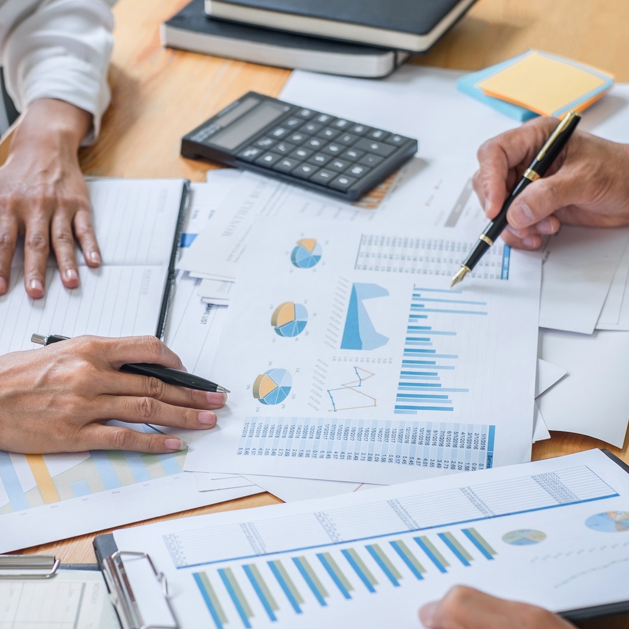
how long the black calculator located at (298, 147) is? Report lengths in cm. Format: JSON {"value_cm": 16.6}
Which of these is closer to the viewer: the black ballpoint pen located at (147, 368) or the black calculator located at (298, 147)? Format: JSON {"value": "black ballpoint pen"}
